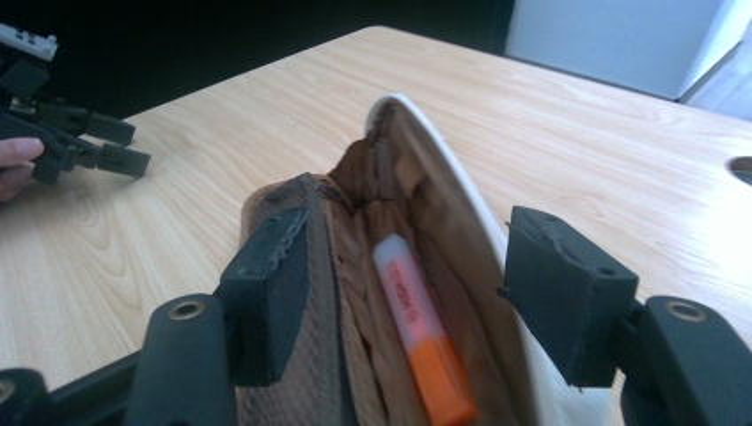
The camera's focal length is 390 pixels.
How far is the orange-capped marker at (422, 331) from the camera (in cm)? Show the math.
Physical span: about 2.2 cm
Edge pixels: (402, 339), (440, 326)
Apparent span = sqrt((440 - 402)^2 + (339 - 326)^2) = 40 px
Depth = focal length * physical span / apparent span = 390 * 2.2 / 40 = 21.5 cm
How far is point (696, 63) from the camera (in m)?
1.419
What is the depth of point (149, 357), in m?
0.054
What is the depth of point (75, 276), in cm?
28.2
